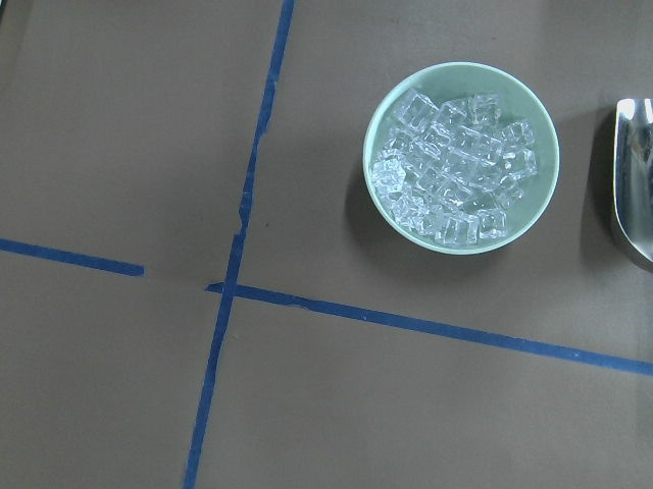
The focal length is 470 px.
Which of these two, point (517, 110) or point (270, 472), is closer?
point (517, 110)

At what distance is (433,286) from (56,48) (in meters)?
0.375

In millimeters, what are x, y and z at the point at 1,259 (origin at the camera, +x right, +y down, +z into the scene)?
(-273, 14, 393)

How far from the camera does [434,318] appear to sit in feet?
1.245

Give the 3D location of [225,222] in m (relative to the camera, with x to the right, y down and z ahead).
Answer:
(-0.084, -0.017, 0.388)

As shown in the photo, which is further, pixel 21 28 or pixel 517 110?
pixel 21 28

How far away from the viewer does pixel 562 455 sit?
1.216ft

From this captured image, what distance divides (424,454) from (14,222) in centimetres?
38.7

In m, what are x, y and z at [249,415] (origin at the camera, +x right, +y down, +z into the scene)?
(-0.063, 0.139, 0.380)

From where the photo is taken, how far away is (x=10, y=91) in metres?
0.400

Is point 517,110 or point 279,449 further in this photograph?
point 279,449

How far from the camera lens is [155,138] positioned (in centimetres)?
39.4

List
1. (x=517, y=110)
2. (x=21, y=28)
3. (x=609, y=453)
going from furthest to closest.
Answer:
(x=21, y=28) > (x=609, y=453) > (x=517, y=110)

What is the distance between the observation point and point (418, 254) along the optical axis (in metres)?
0.382

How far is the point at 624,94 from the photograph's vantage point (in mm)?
382

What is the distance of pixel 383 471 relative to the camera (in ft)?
1.228

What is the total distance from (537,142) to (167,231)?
0.966 feet

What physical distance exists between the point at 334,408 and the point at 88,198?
26.6 centimetres

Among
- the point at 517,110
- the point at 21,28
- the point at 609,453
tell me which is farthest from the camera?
the point at 21,28

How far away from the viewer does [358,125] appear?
1.276 ft

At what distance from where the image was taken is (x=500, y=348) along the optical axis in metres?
0.376

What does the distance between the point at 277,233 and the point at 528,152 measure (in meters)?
0.201

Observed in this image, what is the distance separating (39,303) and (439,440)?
34.5 cm
